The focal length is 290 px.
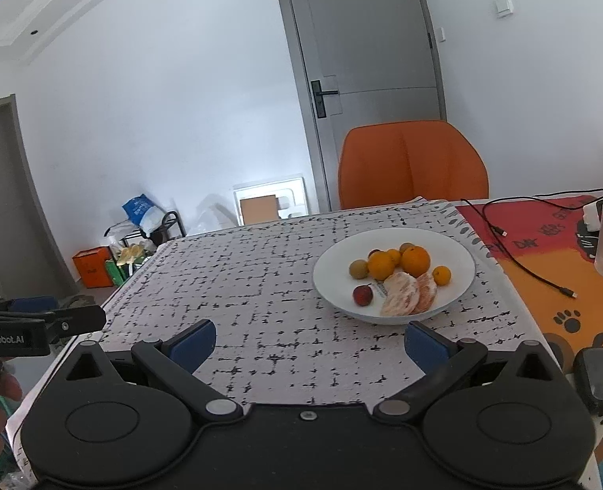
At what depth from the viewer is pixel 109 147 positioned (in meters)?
1.807

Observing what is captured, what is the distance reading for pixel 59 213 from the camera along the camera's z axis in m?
2.024

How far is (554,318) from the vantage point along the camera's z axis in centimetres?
24.6

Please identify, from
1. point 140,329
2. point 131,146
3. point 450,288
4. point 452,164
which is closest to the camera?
point 450,288

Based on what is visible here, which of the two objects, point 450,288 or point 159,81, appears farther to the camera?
point 159,81

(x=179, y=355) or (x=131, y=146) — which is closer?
(x=179, y=355)

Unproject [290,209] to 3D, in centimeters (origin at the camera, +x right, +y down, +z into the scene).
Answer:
(-6.9, -22.9, 189.4)

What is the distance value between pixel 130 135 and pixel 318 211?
57.62 inches

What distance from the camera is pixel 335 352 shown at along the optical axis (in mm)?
293

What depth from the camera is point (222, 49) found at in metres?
1.493

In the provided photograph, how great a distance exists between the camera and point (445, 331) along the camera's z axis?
28.1cm

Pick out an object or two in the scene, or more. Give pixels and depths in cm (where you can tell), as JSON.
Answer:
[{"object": "black adapter", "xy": [594, 376]}, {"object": "white plate", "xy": [454, 255], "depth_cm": 35.3}, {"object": "orange chair", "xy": [413, 164], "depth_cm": 84.9}, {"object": "brownish-green fruit", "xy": [358, 269], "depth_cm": 38.6}, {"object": "red fruit", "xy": [362, 295], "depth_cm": 33.9}]

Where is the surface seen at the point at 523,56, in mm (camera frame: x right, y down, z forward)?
(769, -669, 646)

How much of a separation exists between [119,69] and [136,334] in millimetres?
2113

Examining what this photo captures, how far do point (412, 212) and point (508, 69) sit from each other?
2.821 ft

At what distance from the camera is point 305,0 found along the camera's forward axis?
1306mm

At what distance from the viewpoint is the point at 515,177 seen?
0.957 metres

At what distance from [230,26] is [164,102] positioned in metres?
0.661
